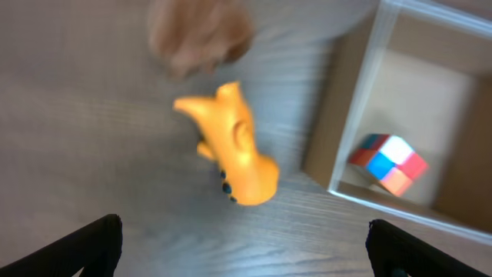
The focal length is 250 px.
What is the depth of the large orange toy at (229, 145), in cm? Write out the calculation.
Real span ≈ 12.8 cm
Edges: (207, 97), (257, 204)
Span in pixels = √((257 − 207)² + (204 − 97)²) = 118 px
Distance = focal length × real span / span in pixels = 250 × 12.8 / 118 = 27.1 cm
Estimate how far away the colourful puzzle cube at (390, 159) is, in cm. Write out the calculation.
Real span ≈ 5.4 cm
Edges: (376, 179), (404, 141)
Span in pixels = √((404 − 376)² + (179 − 141)²) = 47 px
Distance = focal length × real span / span in pixels = 250 × 5.4 / 47 = 28.7 cm
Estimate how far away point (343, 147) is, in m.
0.229
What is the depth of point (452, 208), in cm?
30.5
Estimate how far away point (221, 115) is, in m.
0.262
